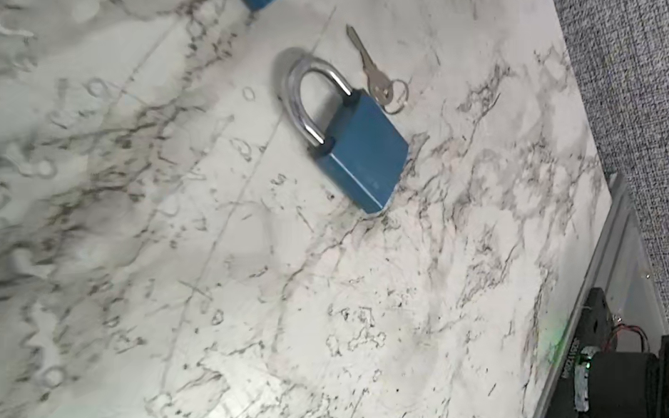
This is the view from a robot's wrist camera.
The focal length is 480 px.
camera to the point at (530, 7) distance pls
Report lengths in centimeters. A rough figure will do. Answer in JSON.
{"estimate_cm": 42}
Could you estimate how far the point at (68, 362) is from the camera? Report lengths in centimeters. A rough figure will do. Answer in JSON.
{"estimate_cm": 16}
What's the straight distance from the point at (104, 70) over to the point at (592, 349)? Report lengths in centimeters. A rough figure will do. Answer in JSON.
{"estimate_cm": 39}
